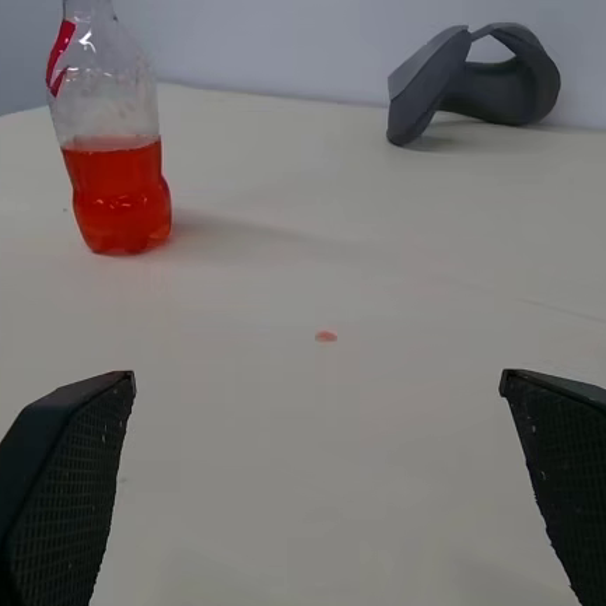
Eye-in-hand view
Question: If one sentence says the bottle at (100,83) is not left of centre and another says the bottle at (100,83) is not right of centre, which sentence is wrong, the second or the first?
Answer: The first.

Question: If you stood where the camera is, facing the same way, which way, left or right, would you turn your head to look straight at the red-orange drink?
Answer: Left.

